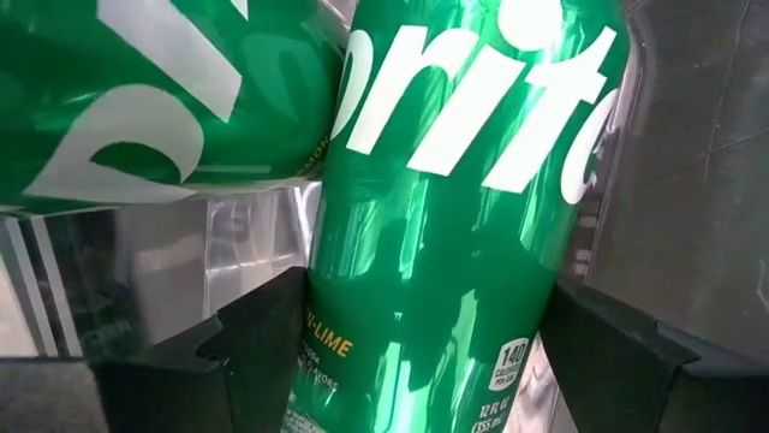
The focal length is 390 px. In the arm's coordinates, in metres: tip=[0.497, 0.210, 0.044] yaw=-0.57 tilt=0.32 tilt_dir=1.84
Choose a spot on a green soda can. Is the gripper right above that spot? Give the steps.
Green soda can: pixel (445, 241)
Going straight down, the gripper lands at: (424, 287)
Gap right in the picture ≈ 0.009 m
Gap up in the picture ≈ 0.019 m
Picture right, in the arm's axes = (cos(yaw), sin(yaw)) = (cos(-0.57), sin(-0.57)) = (0.842, -0.540)
Picture up, in the arm's axes = (-sin(yaw), cos(yaw)) = (0.540, 0.842)
Move = gap right × picture right + gap up × picture up = 0.009 × (0.842, -0.540) + 0.019 × (0.540, 0.842) = (0.018, 0.011) m
New position = tip + move = (0.497, 0.210) + (0.018, 0.011) = (0.515, 0.221) m
Length of the move = √(0.018² + 0.011²) = 0.021 m
Lined up (within 0.02 m)? 0.021 ≥ 0.02, so no
